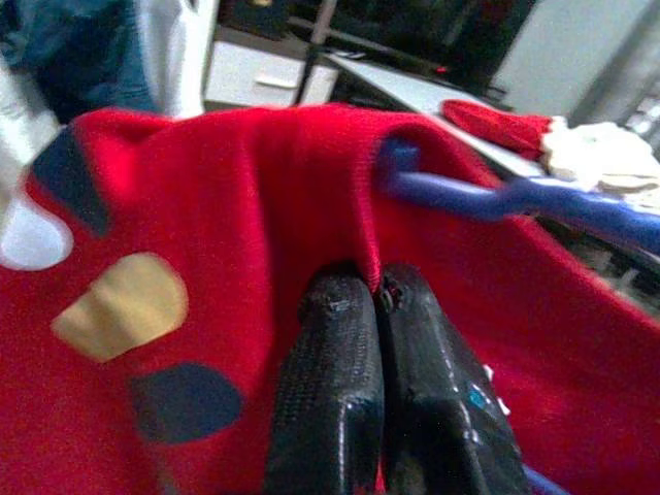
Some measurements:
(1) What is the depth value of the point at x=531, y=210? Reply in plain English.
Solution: The estimated depth of the point at x=531, y=210 from the camera is 3.1 inches.
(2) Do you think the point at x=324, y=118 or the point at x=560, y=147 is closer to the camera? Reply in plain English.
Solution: Between the point at x=324, y=118 and the point at x=560, y=147, the one that comes first in depth is the point at x=324, y=118.
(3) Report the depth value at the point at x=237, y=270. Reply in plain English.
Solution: The point at x=237, y=270 is at a depth of 3.7 inches.
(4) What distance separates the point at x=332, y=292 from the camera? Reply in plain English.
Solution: The z-distance from the camera to the point at x=332, y=292 is 2.9 inches.
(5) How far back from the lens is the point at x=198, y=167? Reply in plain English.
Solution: In camera coordinates, the point at x=198, y=167 has a depth of 4.0 inches.
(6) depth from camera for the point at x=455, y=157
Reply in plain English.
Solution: Seen from the camera, the point at x=455, y=157 lies at a depth of 3.5 inches.
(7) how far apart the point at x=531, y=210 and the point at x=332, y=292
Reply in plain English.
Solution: In the real scene, the point at x=531, y=210 and the point at x=332, y=292 are separated by 1.6 inches, point to point.
